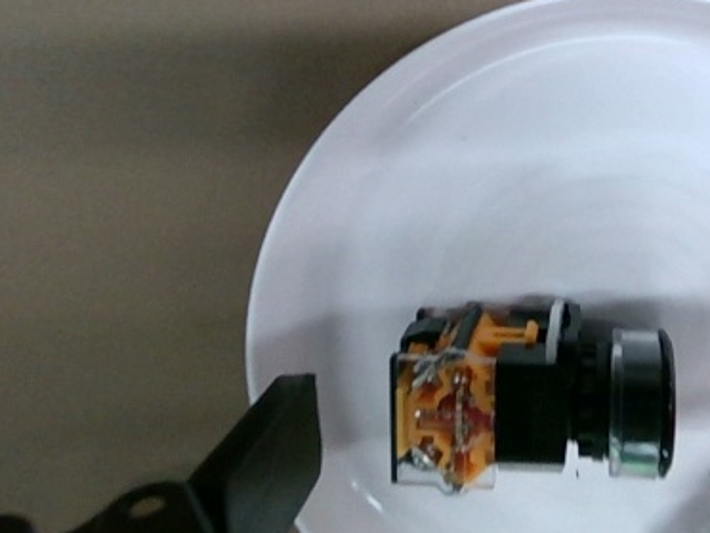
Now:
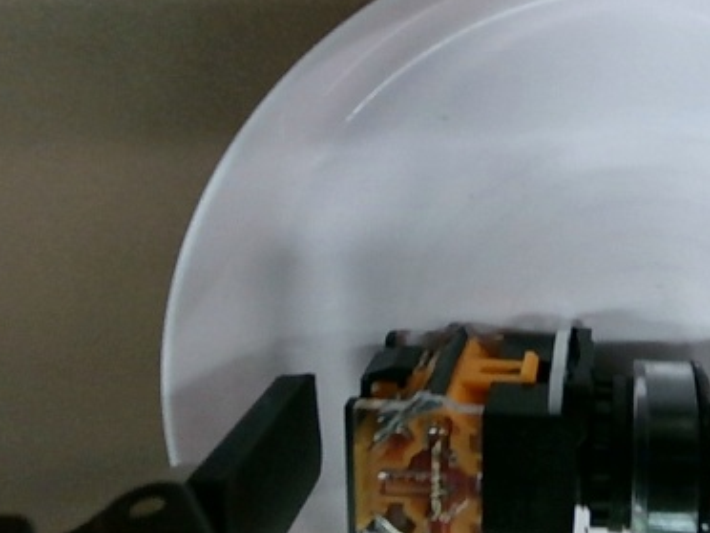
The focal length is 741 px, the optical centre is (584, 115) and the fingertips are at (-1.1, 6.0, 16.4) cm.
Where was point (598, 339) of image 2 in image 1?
[585, 309]
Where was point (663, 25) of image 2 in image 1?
[636, 66]
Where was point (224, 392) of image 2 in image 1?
[293, 352]
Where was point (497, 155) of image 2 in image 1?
[505, 167]
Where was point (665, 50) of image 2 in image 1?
[638, 85]
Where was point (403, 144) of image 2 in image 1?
[432, 159]
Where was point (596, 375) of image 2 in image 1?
[582, 338]
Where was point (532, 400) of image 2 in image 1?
[533, 356]
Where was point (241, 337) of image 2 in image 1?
[307, 309]
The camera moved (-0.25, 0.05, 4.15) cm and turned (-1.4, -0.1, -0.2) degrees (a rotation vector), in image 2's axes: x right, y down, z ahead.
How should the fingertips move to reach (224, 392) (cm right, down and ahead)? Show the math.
In image 1: (293, 352)
Lens distortion: small
Without the rotation = (293, 352) rotated by (1.4, 0.1, 0.2) degrees = (296, 331)
Disparity in x = 296 - 224 = 72 px
Pixels from centre = 296 - 584 = -288 px
Depth = (focal length * move right - pixels from centre * move ahead) / disparity = (741 * (-0.25) - (-288) * 4.15) / 72 = (-185.25 - (-1195.2)) / 72 = 1009.95 / 72 = 14.0 cm
Right of the camera = (x - centre x) * depth / focal length = (224 - 584) * 14.0 / 741 = -6.8 cm
Down from the camera = (y - centre y) * depth / focal length = (392 - 115) * 14.0 / 741 = 5.2 cm
From the fingertips = (right, down, depth) - fingertips = (-6.8, 5.2, 14.0) - (-1.1, 6.0, 16.4) = (-5.7, -0.8, -2.4) cm
Between the fingers? no
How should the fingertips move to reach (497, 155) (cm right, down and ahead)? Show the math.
In image 1: (505, 167)
Lens distortion: small
Without the rotation = (505, 167) rotated by (1.4, 0.1, 0.2) degrees = (506, 149)
Disparity in x = 506 - 497 = 9 px, too small to triangulate
Depth by eye ~ 14.8 cm
Right of the camera = (x - centre x) * depth / focal length = (497 - 584) * 14.8 / 741 = -1.7 cm
Down from the camera = (y - centre y) * depth / focal length = (155 - 115) * 14.8 / 741 = 0.8 cm
From the fingertips = (right, down, depth) - fingertips = (-1.7, 0.8, 14.8) - (-1.1, 6.0, 16.4) = (-0.6, -5.2, -1.6) cm
Between the fingers? no
